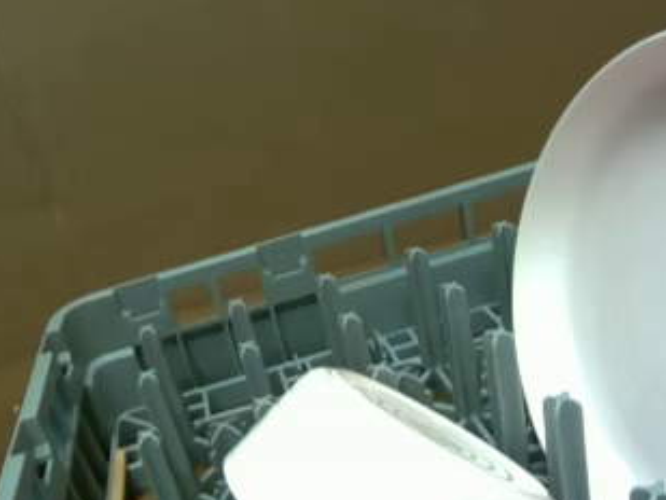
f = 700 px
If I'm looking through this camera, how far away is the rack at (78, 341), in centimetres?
40.8 centimetres

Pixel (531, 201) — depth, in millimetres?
332 millimetres

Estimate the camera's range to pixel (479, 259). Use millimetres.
458 millimetres

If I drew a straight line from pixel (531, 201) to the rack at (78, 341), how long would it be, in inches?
10.5 inches

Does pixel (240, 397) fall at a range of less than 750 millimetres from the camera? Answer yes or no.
yes

